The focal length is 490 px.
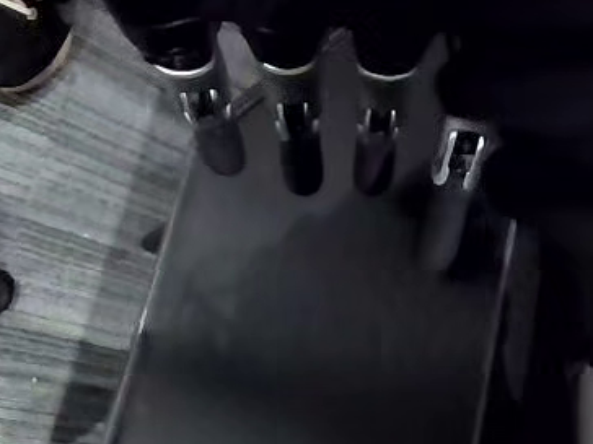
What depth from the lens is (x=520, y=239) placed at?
0.365ft

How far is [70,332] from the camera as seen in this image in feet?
2.012

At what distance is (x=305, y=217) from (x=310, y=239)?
0.040 ft

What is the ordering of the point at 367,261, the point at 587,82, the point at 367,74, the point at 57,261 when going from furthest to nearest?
the point at 57,261 → the point at 367,261 → the point at 367,74 → the point at 587,82

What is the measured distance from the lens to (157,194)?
0.672m

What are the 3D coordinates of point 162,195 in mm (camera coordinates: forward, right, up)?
(674, -165, 32)

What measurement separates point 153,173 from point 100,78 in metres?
0.123

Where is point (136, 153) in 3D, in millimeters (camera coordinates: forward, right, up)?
(669, -193, 83)

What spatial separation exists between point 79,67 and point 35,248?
0.716 feet

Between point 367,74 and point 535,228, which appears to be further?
point 367,74

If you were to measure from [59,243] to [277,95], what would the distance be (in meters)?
0.558

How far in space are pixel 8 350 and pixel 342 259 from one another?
543 millimetres

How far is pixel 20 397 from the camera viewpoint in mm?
585

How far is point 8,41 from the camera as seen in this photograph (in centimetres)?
60.6

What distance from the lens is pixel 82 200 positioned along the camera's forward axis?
637 mm

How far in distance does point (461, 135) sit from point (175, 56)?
0.069 metres

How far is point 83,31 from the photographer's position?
0.663 metres

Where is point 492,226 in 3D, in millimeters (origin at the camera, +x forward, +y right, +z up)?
(114, 48, -1)

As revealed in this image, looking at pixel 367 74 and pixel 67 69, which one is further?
pixel 67 69

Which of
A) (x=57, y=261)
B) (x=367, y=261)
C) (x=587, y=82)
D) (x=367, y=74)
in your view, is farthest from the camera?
(x=57, y=261)

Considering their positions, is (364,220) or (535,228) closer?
(535,228)

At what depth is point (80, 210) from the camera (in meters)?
0.634

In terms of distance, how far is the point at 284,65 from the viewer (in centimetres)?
12.1
